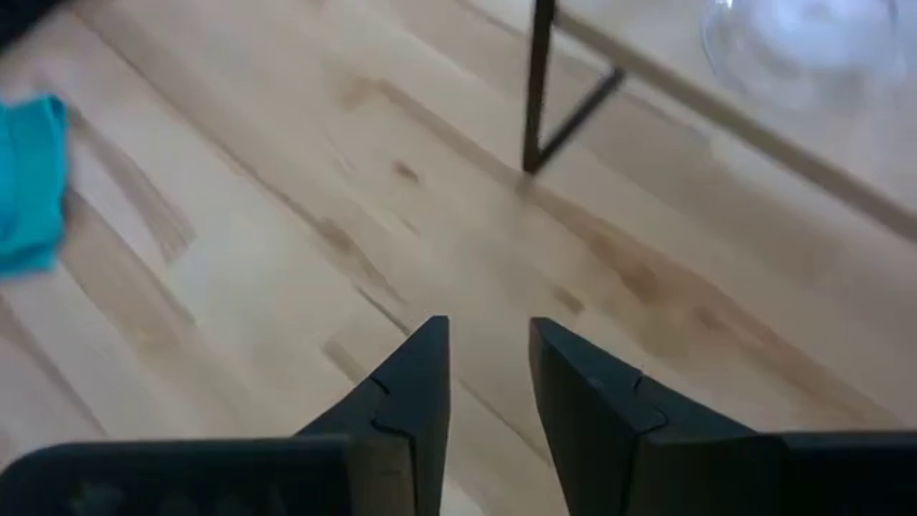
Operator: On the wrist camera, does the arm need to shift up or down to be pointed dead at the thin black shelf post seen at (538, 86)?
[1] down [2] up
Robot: [2] up
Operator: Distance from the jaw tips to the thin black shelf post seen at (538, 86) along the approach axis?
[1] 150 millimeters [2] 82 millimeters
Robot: [1] 150 millimeters
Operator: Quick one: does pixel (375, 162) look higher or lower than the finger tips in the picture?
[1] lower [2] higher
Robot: [2] higher
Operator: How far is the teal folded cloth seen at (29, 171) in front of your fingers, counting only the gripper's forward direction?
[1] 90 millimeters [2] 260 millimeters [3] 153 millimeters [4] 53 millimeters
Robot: [2] 260 millimeters
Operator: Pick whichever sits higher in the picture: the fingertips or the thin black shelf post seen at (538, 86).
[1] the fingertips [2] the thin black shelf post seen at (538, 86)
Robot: [2] the thin black shelf post seen at (538, 86)
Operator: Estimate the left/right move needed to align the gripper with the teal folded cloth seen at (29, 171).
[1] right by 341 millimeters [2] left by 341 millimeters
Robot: [2] left by 341 millimeters
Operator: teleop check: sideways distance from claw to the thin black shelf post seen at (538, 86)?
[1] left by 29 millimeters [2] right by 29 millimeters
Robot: [2] right by 29 millimeters
